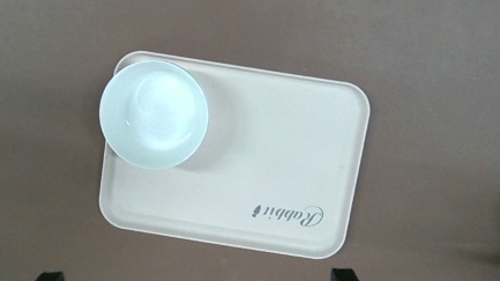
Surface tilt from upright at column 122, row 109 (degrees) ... 34
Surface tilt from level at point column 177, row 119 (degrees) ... 4
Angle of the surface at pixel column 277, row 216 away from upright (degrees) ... 90
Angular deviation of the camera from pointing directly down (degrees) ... 11
